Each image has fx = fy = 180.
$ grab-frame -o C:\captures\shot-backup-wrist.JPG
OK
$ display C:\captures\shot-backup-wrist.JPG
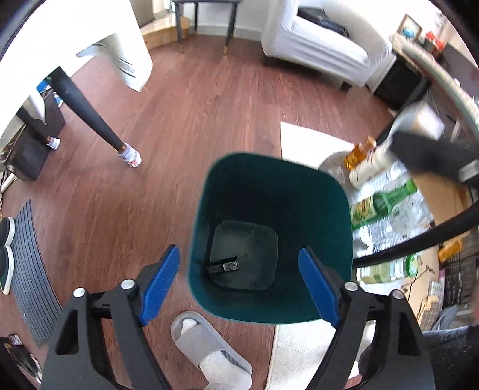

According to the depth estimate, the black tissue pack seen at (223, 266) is 16.1 inches from the camera.
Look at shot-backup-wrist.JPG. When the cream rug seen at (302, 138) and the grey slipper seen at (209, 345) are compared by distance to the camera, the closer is the grey slipper.
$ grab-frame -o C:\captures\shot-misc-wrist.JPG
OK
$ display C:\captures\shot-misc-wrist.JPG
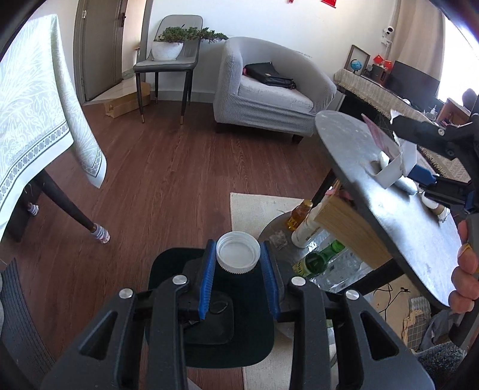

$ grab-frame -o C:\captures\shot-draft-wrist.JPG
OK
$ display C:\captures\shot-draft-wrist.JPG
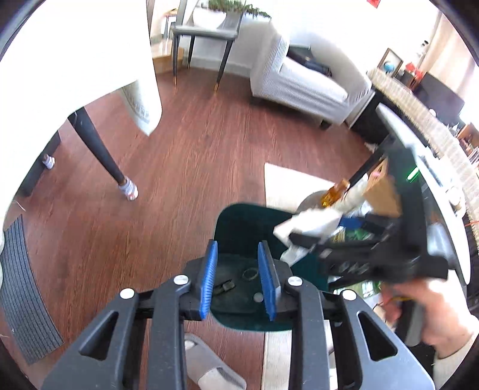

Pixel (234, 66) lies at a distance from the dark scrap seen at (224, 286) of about 63.7 inches.
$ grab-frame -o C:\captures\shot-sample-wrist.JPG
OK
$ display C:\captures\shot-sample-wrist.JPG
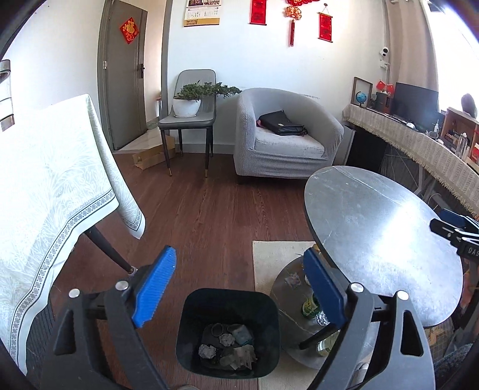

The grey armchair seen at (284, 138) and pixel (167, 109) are 44.8 inches apart.
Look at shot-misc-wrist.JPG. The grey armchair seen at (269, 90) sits 35.8 inches from the camera.
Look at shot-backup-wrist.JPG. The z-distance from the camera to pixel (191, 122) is 25.0 inches.
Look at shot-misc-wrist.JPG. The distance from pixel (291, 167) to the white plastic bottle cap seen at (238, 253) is 39.9 inches.
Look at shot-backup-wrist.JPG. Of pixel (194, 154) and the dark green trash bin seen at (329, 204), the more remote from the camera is pixel (194, 154).
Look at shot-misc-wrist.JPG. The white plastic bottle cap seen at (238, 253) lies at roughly 5.0 inches from the camera.
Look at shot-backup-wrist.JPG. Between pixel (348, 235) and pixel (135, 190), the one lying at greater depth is pixel (135, 190).
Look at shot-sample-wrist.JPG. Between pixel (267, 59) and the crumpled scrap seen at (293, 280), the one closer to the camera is the crumpled scrap seen at (293, 280).
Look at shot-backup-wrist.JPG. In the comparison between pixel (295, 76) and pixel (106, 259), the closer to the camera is pixel (106, 259).
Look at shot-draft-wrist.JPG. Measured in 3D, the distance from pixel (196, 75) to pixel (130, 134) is 33.4 inches.
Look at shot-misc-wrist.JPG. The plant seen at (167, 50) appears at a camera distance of 32.9 inches.
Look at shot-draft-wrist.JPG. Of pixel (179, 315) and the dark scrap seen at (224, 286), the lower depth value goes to pixel (179, 315).
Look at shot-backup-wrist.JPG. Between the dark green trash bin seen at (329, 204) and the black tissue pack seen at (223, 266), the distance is 10.7 inches.
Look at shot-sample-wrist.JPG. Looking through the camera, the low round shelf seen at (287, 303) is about 20.2 inches away.
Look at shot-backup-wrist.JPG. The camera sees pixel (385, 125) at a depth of 35.9 inches.
